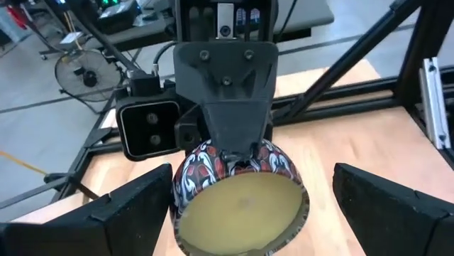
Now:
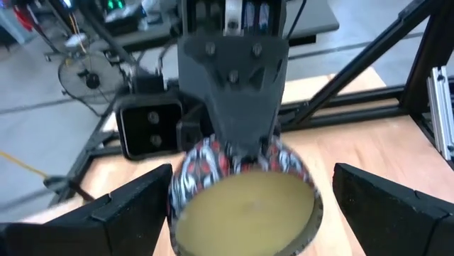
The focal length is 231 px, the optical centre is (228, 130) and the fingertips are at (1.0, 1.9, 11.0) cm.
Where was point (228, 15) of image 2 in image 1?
[220, 21]
